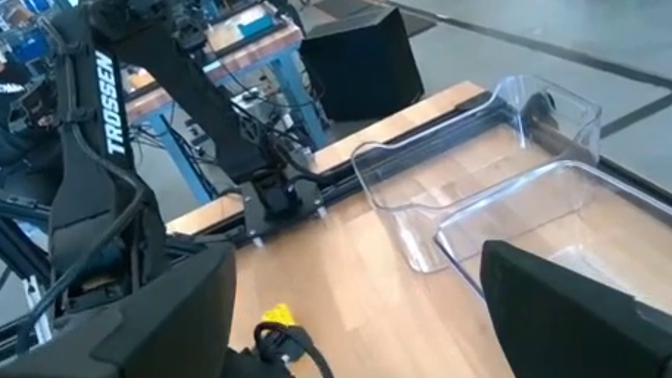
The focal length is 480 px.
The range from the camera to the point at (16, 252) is 0.635 m.
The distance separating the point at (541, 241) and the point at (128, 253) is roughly 0.405 m.
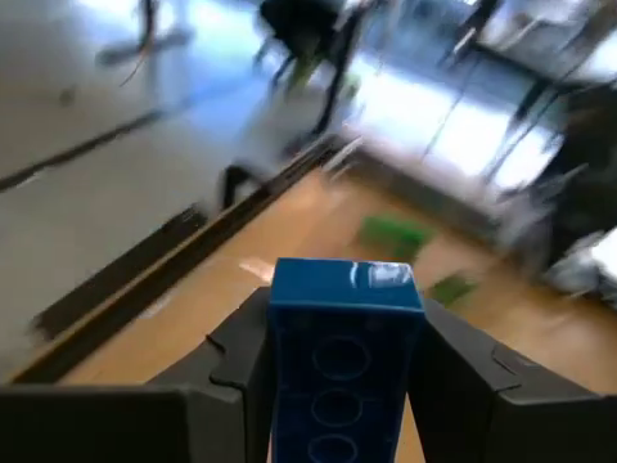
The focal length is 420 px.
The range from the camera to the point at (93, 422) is 0.035 m.
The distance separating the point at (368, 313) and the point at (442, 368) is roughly 0.017 m.
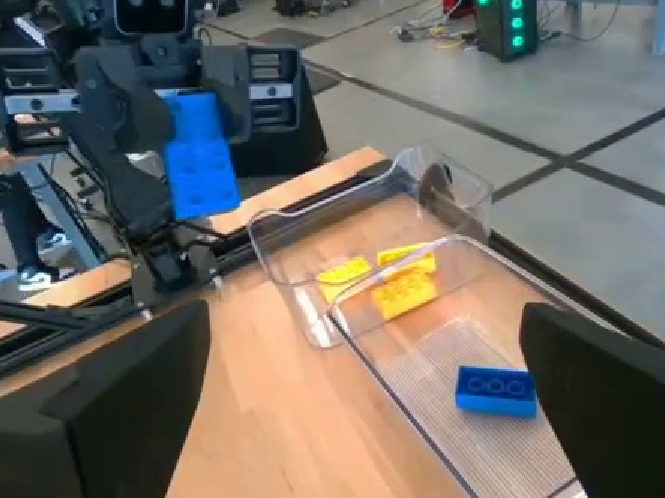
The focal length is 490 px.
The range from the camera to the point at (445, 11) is 4.268 m.
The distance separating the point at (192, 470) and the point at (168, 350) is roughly 0.413 m.
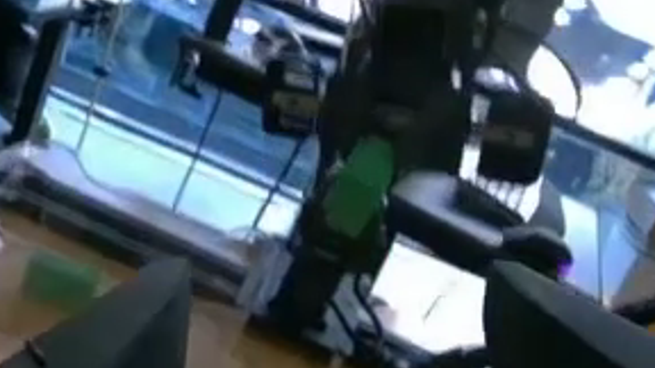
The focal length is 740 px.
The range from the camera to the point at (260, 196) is 3.167 m.
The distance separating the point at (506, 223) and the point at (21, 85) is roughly 1.882 m.
